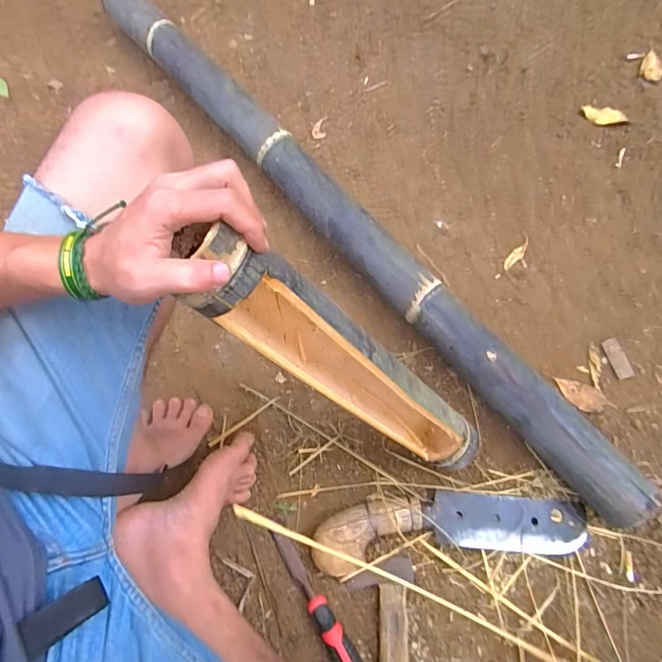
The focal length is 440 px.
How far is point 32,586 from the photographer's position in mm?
323

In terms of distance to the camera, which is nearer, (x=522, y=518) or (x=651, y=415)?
(x=522, y=518)

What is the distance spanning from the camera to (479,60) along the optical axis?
0.93 meters

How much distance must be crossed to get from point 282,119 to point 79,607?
0.85 metres

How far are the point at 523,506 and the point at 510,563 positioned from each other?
78 millimetres

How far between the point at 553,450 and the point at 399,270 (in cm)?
33.1

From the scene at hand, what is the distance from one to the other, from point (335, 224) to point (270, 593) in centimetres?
54.8

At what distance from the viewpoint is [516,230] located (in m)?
0.80

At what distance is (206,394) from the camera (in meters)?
0.69

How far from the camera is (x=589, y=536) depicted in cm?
63.0

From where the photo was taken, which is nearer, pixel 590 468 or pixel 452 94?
pixel 590 468

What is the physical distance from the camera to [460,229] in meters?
0.80

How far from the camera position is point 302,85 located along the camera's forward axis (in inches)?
35.79

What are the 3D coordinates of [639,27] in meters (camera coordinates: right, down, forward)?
(0.672, -0.664, 0.975)

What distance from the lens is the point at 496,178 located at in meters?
0.83

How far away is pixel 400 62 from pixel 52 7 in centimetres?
80.2

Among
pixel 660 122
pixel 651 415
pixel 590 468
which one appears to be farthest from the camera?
pixel 660 122

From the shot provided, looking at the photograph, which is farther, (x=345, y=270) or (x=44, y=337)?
(x=345, y=270)

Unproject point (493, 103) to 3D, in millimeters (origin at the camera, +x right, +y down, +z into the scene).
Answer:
(327, -461, 894)

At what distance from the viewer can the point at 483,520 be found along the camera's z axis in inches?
24.62

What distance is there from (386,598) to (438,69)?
38.42 inches

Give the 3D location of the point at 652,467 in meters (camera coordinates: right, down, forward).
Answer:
(0.476, 0.202, 0.672)

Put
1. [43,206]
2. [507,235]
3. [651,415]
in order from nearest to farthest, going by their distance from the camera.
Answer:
[43,206], [651,415], [507,235]
